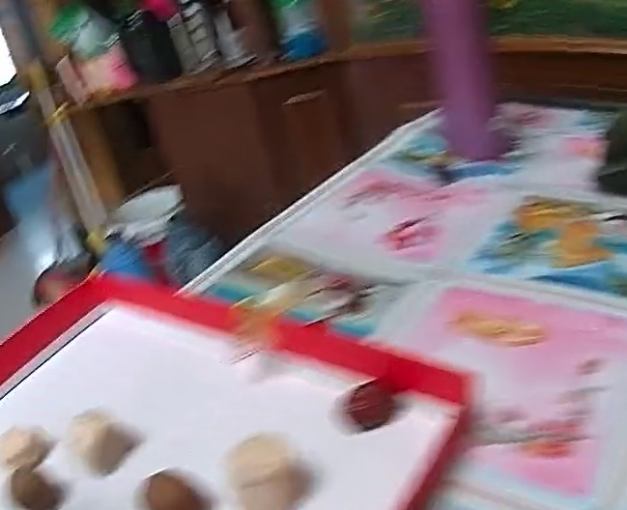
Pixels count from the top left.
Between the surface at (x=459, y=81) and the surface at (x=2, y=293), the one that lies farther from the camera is the surface at (x=2, y=293).
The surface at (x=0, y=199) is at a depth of 3.40 meters.
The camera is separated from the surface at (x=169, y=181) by 2.25 meters.
